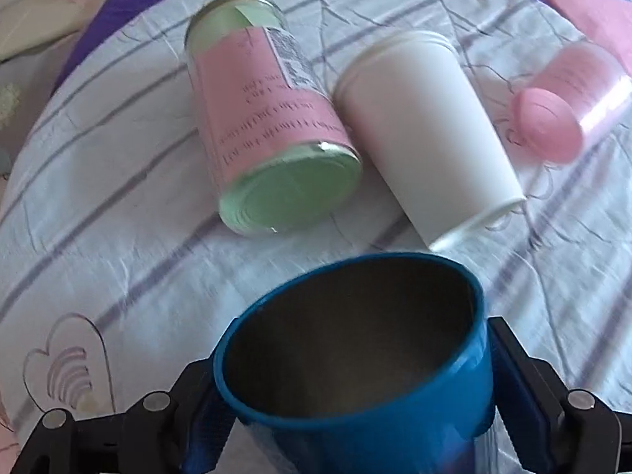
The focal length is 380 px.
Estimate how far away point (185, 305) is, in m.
0.168
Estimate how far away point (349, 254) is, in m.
0.190
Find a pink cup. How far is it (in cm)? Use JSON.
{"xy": [573, 108], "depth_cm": 18.1}
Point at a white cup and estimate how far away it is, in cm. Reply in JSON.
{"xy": [427, 127], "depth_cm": 16.3}
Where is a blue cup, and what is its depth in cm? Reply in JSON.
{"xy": [374, 412], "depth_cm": 6.4}
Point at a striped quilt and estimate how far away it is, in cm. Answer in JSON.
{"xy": [126, 263], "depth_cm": 17.4}
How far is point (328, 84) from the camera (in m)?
0.243
